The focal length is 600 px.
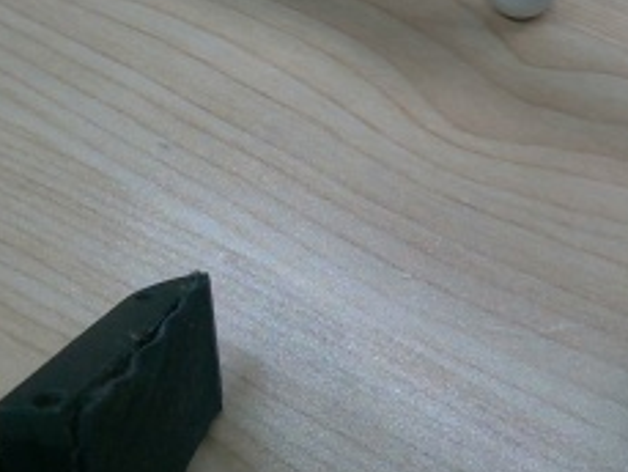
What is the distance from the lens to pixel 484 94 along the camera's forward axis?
12.8 centimetres

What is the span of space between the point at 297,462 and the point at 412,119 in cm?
7.3

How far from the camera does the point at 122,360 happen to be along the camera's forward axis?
6.7 centimetres

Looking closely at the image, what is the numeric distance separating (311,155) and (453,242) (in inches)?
1.42

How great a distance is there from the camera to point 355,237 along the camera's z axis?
0.376 feet

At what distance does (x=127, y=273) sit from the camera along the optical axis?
11.9cm

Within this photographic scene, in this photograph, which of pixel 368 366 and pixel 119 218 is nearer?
pixel 368 366

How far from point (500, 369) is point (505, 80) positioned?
0.220ft

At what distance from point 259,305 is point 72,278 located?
1.43 inches

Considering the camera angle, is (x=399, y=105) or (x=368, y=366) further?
(x=399, y=105)

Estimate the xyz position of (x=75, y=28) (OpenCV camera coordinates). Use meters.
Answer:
(-0.057, -0.051, 0.161)

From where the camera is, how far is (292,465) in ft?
0.310

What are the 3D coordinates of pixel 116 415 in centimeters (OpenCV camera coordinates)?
(-2.0, 1.8, 6.4)

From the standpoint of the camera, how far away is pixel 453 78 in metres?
0.132

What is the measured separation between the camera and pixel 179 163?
0.131m

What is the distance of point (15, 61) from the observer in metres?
0.157

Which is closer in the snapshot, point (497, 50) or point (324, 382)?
point (324, 382)

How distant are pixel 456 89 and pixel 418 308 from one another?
5.4cm

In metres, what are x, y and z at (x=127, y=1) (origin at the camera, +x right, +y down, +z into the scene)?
(-0.046, -0.060, 0.165)

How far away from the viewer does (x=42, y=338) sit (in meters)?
0.115

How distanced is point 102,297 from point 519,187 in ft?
0.267
